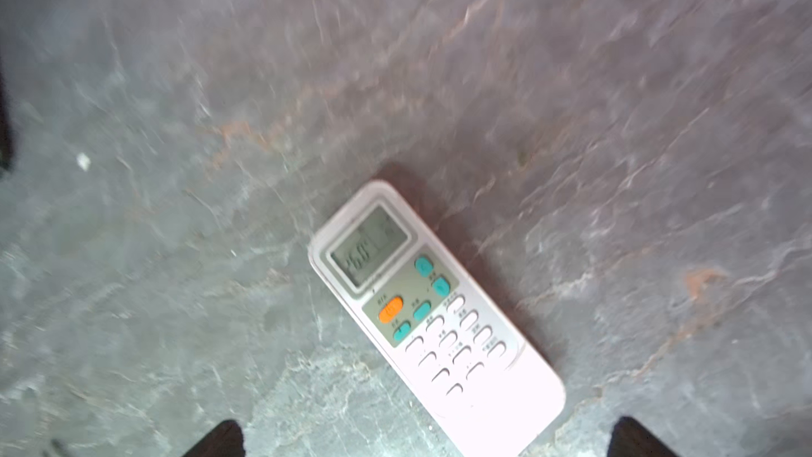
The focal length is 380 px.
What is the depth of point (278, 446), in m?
0.197
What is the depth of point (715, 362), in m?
0.176
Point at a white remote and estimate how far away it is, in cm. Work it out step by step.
Position in the image: (481, 380)
Endpoints: (339, 209), (531, 440)
Apparent span = √((531 - 339)² + (440 - 209)²) = 300 px
Actual span ≈ 13.3 cm
Distance from the camera = focal length · actual span / apparent span = 380 · 13.3 / 300 = 16.8 cm
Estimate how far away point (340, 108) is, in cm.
21.0
